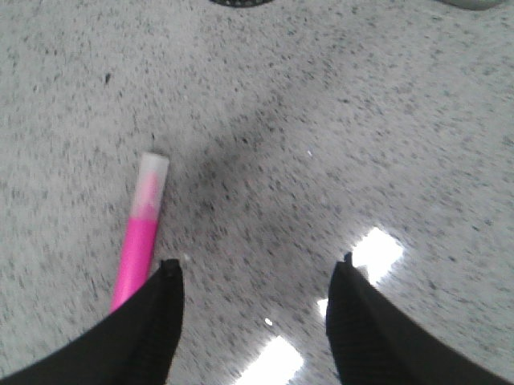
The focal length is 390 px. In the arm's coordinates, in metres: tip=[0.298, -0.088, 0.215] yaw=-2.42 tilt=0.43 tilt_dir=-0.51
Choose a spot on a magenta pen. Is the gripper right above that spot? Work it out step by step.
Magenta pen: pixel (140, 239)
Where the gripper would land: (278, 244)
Gap right in the image ≈ -0.073 m
Gap up in the image ≈ 0.002 m
Image right, in the arm's axes = (cos(yaw), sin(yaw)) = (cos(-2.42), sin(-2.42)) = (-0.751, -0.661)
Image up, in the arm's axes = (-sin(yaw), cos(yaw)) = (0.661, -0.751)
Move = gap right × image right + gap up × image up = -0.073 × (-0.751, -0.661) + 0.002 × (0.661, -0.751) = (0.056, 0.047) m
Goal = tip + move = (0.298, -0.088) + (0.056, 0.047) = (0.354, -0.041) m
Distance to move = √(0.056² + 0.047²) = 0.073 m
Lined up (within 0.02 m)? 0.073 ≥ 0.02, so no
